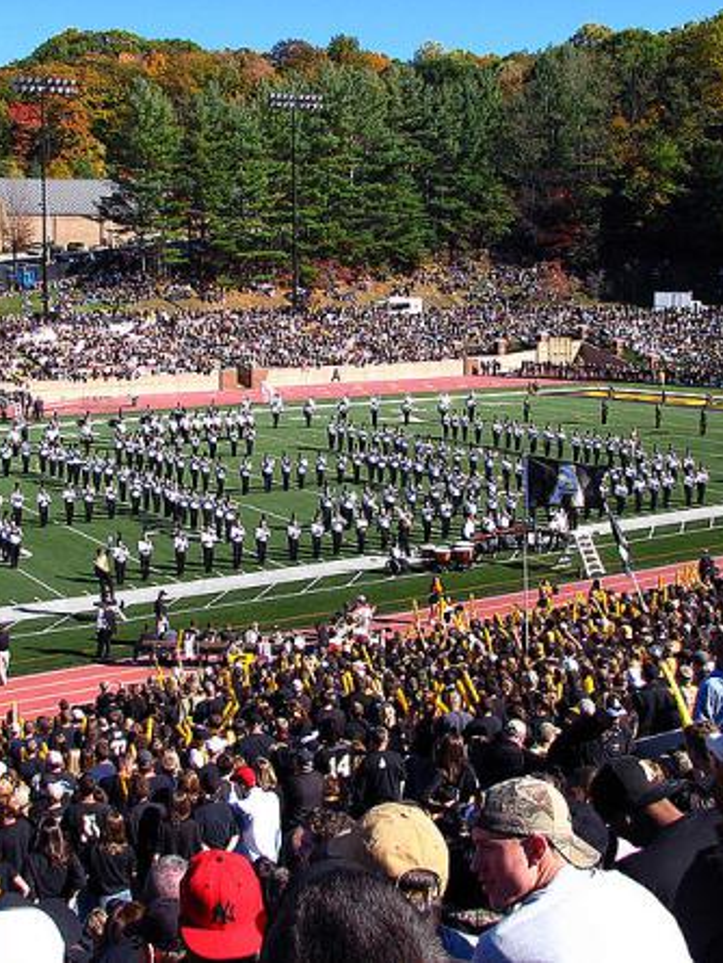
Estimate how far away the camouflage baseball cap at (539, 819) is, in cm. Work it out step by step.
Edges: (478, 808), (601, 857)
Physical span ≈ 34.4 cm
Apparent span = sqrt((601 - 478)^2 + (857 - 808)^2) = 132 px
Focal length ≈ 1360 px
Distance from the camera = focal length * physical span / apparent span = 1360 * 34.4 / 132 = 354.4 cm
